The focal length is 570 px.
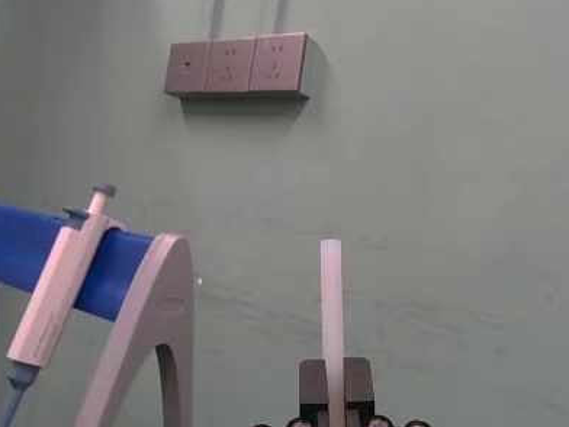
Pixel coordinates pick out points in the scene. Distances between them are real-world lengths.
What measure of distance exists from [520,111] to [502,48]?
0.082 m

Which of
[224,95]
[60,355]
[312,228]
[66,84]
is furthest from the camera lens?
[66,84]

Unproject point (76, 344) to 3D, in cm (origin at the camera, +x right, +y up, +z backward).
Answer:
(-36.0, -22.6, -101.6)

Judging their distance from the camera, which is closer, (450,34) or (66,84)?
(450,34)

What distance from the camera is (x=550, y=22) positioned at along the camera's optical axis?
0.646 metres

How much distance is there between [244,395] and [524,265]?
419mm

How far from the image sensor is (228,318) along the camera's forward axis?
2.781ft

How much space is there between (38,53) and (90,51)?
17.0 centimetres

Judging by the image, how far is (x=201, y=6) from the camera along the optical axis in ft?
3.113

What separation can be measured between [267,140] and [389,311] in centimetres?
30.6

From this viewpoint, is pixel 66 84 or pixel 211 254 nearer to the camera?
pixel 211 254

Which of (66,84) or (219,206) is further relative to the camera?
(66,84)

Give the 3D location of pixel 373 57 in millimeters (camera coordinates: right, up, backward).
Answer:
(122, 214, -765)

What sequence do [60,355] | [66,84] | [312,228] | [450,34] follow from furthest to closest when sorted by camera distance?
[66,84], [60,355], [312,228], [450,34]

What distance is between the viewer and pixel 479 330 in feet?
2.155

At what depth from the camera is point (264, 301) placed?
816mm

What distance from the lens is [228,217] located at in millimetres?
868

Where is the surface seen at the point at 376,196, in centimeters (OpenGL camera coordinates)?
(12.0, 2.3, -74.3)

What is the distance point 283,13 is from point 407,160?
12.30 inches

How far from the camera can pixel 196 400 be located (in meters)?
0.862

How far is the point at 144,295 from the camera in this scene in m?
0.412

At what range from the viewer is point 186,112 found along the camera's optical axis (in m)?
0.940

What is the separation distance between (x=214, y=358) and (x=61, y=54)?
2.289 feet
